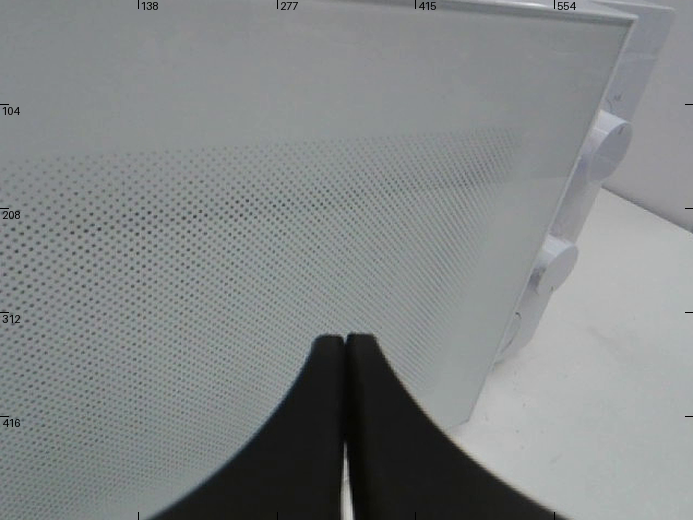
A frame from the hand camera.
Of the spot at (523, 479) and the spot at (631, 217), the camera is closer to the spot at (523, 479).
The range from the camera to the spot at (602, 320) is forty-eight centimetres.
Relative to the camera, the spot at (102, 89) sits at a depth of fifteen centimetres.
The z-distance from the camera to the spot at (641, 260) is fifty-eight centimetres.
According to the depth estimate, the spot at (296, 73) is seventeen centimetres from the camera.
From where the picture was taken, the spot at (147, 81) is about fifteen centimetres away.
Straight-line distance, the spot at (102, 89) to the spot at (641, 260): fifty-four centimetres.
